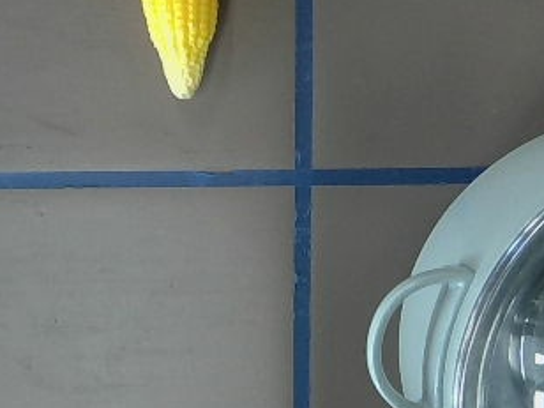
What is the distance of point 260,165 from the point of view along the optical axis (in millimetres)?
484

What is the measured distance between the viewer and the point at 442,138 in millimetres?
485

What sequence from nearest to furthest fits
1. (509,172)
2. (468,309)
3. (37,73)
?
(468,309) → (509,172) → (37,73)

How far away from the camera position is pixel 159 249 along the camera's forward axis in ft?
1.595

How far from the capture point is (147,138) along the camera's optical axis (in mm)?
480

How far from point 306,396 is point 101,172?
184mm

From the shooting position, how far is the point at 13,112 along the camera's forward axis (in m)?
0.476

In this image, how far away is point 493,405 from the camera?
1.284 ft

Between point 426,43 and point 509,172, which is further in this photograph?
point 426,43

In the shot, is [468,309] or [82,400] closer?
[468,309]

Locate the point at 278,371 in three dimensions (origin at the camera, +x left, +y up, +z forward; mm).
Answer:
(-4, -102, 495)

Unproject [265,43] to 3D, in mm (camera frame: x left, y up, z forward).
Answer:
(4, 92, 478)

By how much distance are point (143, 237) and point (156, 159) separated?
0.047 m

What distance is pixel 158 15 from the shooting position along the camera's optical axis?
44.2 centimetres

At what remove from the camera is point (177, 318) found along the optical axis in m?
0.490

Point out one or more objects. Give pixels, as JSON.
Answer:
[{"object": "pot", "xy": [437, 264]}]

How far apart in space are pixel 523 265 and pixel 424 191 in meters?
0.132

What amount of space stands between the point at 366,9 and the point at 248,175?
0.379ft
